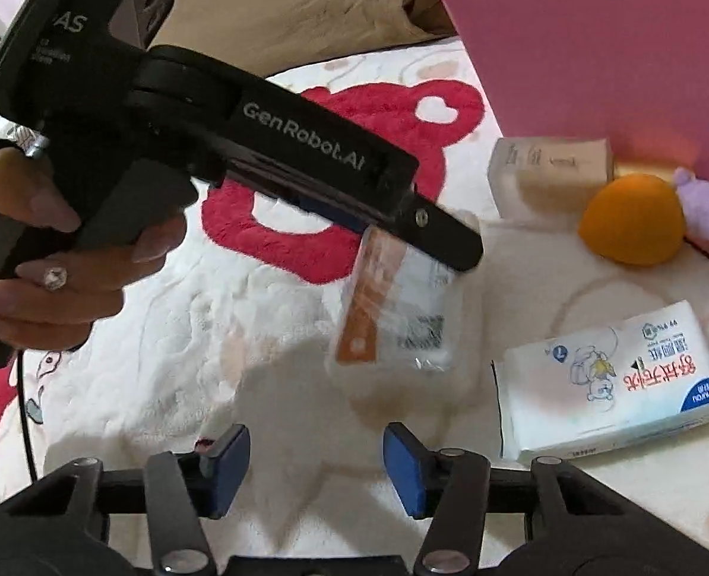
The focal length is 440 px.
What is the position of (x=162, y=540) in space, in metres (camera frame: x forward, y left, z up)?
(0.056, 0.029, -0.038)

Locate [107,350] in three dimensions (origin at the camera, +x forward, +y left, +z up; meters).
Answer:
(0.282, 0.175, -0.041)

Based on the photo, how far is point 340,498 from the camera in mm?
155

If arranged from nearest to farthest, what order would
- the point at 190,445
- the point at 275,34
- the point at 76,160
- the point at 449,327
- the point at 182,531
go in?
the point at 182,531 → the point at 76,160 → the point at 449,327 → the point at 190,445 → the point at 275,34

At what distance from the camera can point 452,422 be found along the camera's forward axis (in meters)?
0.161

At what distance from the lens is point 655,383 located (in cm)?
11.9

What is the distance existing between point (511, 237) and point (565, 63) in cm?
8.9

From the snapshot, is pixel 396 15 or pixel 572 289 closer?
pixel 572 289

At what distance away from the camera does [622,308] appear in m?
0.160

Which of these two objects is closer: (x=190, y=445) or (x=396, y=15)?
(x=190, y=445)

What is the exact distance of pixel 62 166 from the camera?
0.114m

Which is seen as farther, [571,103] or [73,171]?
[571,103]

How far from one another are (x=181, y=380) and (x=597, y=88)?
0.259 metres

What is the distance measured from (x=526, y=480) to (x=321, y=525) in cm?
9.6

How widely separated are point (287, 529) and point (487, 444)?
83 millimetres

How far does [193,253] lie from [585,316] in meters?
0.261

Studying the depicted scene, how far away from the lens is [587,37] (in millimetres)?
144

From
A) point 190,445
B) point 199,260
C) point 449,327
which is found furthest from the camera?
point 199,260

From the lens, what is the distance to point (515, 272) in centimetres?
19.6

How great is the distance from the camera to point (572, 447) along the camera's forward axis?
0.125 m

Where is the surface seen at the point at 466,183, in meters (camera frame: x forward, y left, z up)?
(0.242, -0.063, 0.059)

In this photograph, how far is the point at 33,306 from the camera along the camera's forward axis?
0.399 ft

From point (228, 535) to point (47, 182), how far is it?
6.01 inches
